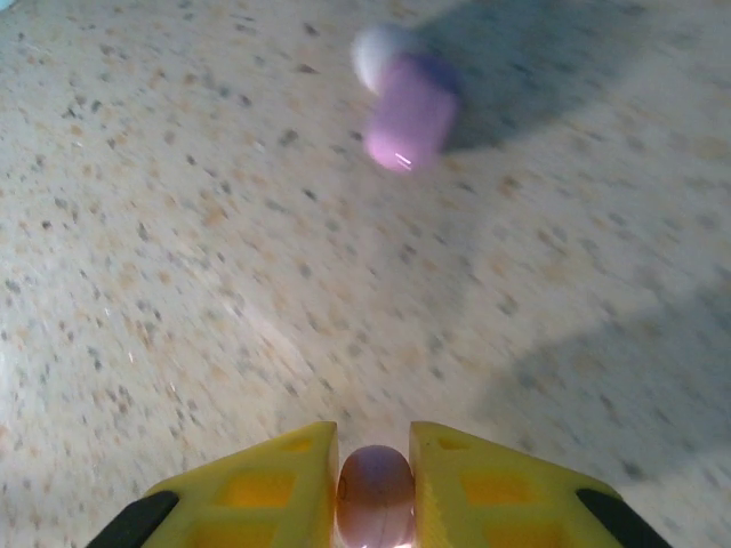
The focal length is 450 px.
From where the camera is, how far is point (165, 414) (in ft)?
0.371

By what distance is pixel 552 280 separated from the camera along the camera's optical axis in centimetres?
9.2

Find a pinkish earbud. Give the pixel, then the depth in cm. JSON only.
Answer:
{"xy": [375, 498], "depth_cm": 8.3}

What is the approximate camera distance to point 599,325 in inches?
3.65

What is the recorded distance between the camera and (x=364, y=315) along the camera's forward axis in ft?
0.328

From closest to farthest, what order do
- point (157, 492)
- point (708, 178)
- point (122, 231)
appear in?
point (157, 492) < point (708, 178) < point (122, 231)

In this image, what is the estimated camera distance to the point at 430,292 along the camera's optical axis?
97 millimetres

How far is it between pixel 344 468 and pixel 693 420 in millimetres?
74

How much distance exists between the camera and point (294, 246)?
0.327 feet

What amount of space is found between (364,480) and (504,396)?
36 millimetres

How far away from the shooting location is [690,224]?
0.086 metres

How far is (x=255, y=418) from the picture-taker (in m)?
0.109

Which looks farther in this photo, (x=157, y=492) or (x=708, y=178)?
(x=708, y=178)

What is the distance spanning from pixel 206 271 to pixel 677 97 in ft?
0.339

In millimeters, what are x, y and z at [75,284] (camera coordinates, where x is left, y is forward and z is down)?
(72, 110, 2)

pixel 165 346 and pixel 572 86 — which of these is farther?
pixel 165 346

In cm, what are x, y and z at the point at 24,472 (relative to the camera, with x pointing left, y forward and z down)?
(9.6, 12.4, 5.4)

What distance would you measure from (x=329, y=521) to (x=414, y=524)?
0.065ft
